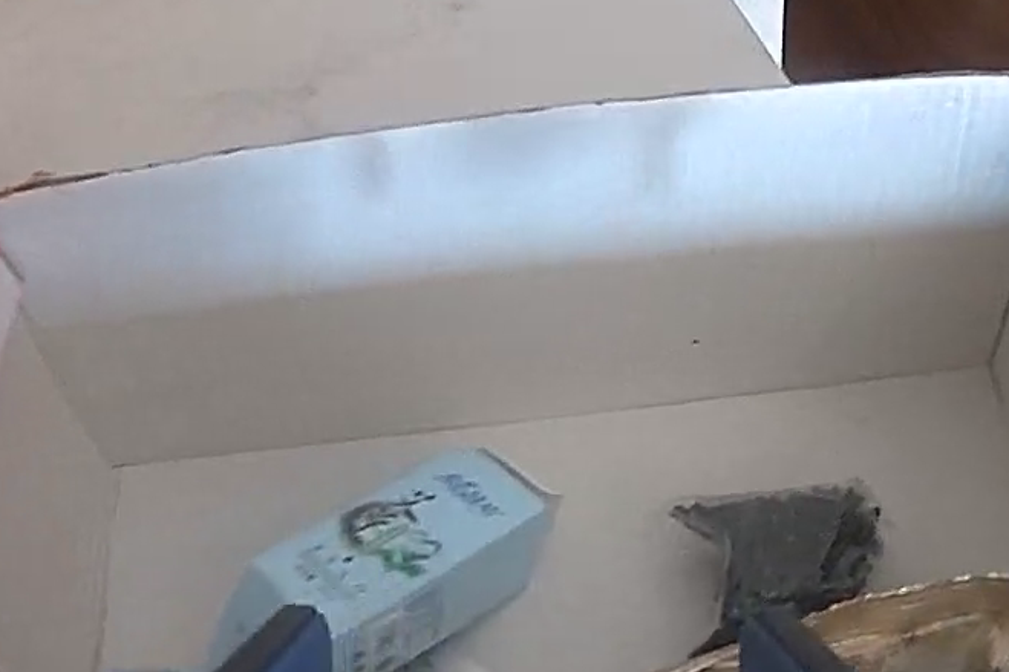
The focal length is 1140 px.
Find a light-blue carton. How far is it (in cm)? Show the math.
Location: (398, 564)
Opposite edges: (343, 512), (422, 654)
Apparent span = sqrt((422 - 343)^2 + (654 - 512)^2) = 162 px
Actual span: about 3.9 cm
Distance = focal length * actual span / apparent span = 1140 * 3.9 / 162 = 27.4 cm
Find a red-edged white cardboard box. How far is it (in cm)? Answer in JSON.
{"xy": [507, 224], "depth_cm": 27.3}
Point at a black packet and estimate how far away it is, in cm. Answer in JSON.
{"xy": [784, 533], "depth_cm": 27.2}
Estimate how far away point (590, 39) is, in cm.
45.4
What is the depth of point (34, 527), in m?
0.27
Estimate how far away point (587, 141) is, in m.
0.26
